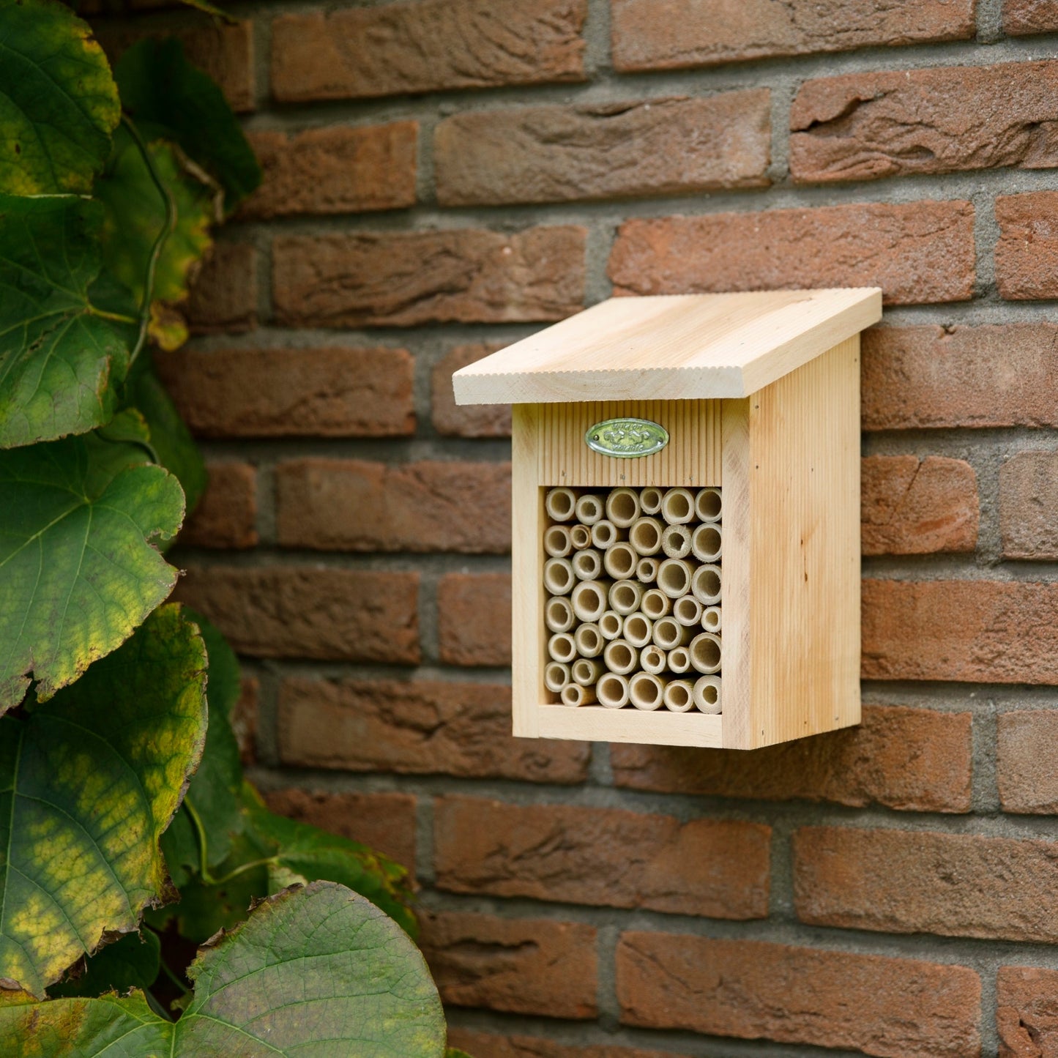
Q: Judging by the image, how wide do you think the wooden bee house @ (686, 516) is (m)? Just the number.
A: 0.170
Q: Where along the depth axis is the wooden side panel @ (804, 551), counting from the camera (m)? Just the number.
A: 1.009
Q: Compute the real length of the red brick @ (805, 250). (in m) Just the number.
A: 0.197
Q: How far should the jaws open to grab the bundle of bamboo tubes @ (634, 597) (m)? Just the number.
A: 0.087
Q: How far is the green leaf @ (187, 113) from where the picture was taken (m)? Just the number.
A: 1.156
